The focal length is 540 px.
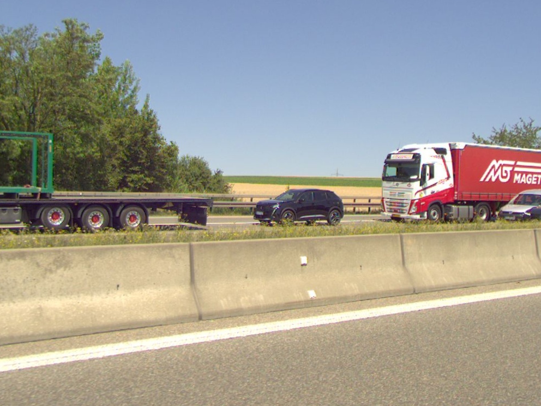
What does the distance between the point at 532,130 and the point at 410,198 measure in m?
38.2

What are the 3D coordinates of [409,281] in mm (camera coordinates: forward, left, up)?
(8000, -1968, -1078)

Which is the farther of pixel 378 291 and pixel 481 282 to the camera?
pixel 481 282

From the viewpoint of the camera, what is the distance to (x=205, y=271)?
6.18m

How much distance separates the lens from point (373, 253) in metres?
7.85

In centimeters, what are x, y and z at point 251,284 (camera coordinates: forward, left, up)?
(648, 25, -93)

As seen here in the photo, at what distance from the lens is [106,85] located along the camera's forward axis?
40.0 metres

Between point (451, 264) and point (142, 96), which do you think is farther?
point (142, 96)

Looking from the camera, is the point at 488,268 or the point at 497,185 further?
the point at 497,185

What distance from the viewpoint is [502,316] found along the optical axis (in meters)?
6.61

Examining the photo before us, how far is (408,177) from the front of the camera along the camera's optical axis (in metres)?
26.9

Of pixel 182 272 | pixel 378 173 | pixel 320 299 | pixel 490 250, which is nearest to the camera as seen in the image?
pixel 182 272

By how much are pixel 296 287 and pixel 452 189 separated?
23502mm

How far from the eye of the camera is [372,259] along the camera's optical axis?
25.7 feet

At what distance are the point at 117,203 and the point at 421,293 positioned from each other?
12.3m

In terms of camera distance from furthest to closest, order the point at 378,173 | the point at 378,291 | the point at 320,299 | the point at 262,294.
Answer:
the point at 378,173 > the point at 378,291 > the point at 320,299 > the point at 262,294

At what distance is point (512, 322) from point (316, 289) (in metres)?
2.23

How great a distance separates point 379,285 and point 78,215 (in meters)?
11.9

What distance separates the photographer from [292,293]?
6.76 metres

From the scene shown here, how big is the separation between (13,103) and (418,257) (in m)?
31.4

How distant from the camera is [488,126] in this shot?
62.2m

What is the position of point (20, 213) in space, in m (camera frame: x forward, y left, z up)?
(15.96, 7.76, -0.33)

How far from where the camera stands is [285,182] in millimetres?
67818
